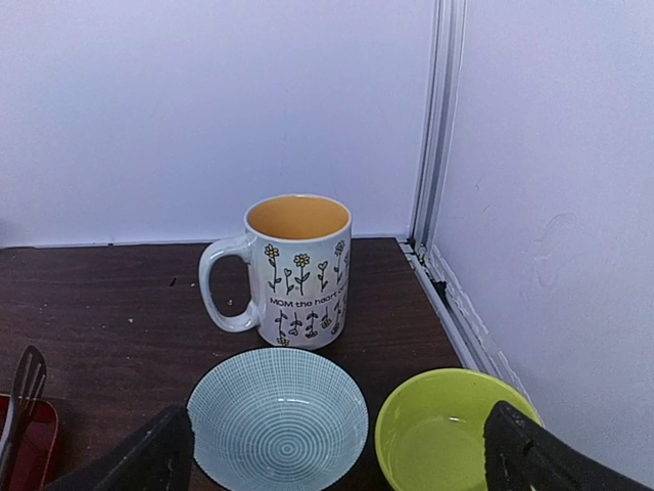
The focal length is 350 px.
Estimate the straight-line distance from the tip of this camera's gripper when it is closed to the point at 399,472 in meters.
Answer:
0.149

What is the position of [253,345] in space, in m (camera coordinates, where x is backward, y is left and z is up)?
(-0.309, 0.073, -0.095)

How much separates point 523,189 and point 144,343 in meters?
0.397

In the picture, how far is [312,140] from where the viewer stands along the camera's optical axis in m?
0.449

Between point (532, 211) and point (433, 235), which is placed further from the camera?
point (433, 235)

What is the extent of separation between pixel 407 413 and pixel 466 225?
0.888ft

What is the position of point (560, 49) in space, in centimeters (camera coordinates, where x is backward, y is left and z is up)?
(-21.6, -19.2, 16.3)

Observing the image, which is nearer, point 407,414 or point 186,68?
point 407,414

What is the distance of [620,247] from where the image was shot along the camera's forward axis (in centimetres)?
18.1

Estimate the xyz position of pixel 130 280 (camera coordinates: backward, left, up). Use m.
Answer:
(-0.379, 0.250, -0.047)

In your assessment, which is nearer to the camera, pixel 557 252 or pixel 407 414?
pixel 407 414

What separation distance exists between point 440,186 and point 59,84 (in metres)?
0.577

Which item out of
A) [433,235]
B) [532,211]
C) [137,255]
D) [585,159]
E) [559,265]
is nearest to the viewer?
[585,159]

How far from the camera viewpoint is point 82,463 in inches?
6.98

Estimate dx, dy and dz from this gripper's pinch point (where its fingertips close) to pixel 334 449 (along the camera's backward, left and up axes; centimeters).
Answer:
(-10.5, 0.0, -7.8)

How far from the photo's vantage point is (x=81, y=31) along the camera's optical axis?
12.76 inches

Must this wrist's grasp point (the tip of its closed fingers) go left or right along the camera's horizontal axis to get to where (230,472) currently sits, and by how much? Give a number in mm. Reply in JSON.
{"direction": "left", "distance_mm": 62}

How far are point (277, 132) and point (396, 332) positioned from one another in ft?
0.952

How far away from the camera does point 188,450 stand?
0.290 ft

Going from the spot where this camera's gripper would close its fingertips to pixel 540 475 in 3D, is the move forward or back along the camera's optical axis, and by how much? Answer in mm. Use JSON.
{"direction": "back", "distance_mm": 34}

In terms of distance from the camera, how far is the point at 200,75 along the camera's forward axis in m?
0.387

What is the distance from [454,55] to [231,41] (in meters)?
0.285

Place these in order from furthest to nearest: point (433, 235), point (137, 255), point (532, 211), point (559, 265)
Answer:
point (433, 235) → point (137, 255) → point (532, 211) → point (559, 265)

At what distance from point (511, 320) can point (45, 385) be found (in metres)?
0.465

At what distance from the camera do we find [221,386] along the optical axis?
21.1 cm

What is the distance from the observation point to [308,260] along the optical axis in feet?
0.819

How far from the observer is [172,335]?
31.1cm
